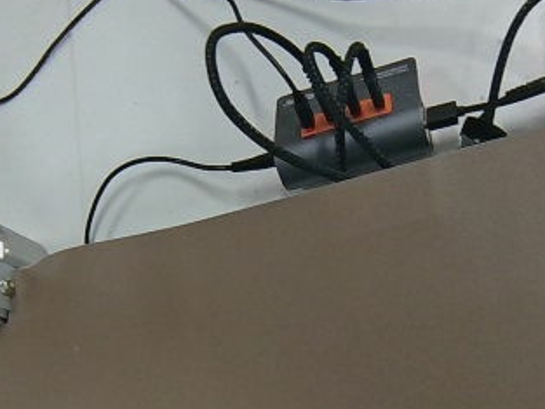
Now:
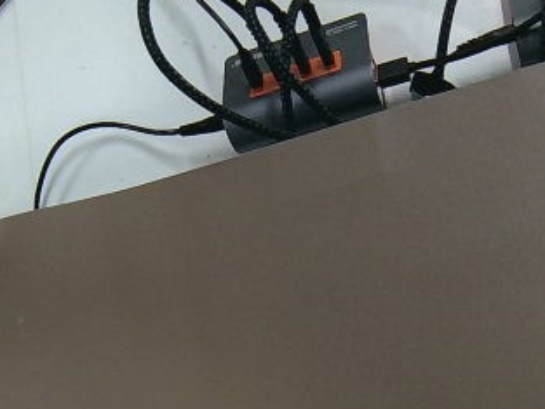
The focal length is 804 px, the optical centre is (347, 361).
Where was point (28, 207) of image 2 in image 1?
[82, 238]
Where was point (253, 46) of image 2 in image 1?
[306, 87]
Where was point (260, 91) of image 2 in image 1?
[311, 131]
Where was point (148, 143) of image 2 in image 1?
[199, 178]
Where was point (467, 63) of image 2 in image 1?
[515, 108]
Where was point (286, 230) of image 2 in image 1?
[338, 268]
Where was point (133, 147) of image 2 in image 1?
[184, 181]
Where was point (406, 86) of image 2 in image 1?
[455, 129]
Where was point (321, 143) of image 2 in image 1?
[374, 185]
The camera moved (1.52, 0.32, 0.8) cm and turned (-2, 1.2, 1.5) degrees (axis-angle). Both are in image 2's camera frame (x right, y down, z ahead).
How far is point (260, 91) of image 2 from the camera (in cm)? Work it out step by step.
Match in image 1: (311, 131)
Lens distortion: small
Corrected for the turn = (311, 131) rotated by (2, -1.2, -1.5) degrees = (287, 101)
Disparity in x = 287 - 260 = 27 px
Pixels from centre = 287 - 347 = -60 px
Depth = (focal length · move right - pixels from centre · move ahead) / disparity = (804 · 1.52 - (-60) · 0.8) / 27 = (1222.08 - (-48)) / 27 = 1270.08 / 27 = 47.0 cm
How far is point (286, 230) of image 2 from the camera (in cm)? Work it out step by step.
Match in image 1: (338, 268)
Lens distortion: small
Corrected for the turn = (338, 268) rotated by (2, -1.2, -1.5) degrees = (318, 240)
Disparity in x = 318 - 286 = 32 px
Pixels from centre = 318 - 347 = -29 px
Depth = (focal length · move right - pixels from centre · move ahead) / disparity = (804 · 1.52 - (-29) · 0.8) / 32 = (1222.08 - (-23.2)) / 32 = 1245.28 / 32 = 38.9 cm
